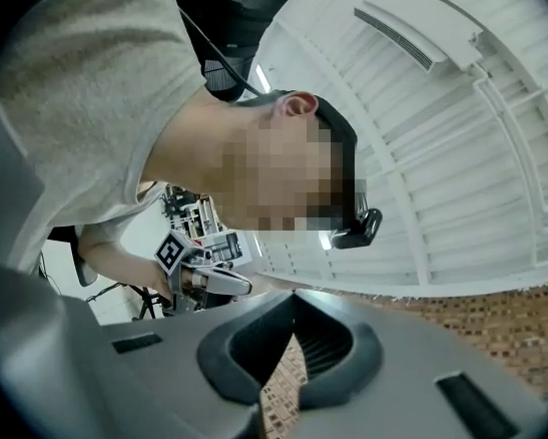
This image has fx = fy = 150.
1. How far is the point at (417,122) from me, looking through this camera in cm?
94.3 cm
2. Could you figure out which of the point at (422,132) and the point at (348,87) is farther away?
the point at (348,87)
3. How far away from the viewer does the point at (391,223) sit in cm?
149.7 cm
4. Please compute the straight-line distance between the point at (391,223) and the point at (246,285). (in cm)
189.8 cm
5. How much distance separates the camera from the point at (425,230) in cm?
113.3 cm
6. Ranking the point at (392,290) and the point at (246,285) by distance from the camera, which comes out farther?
the point at (392,290)
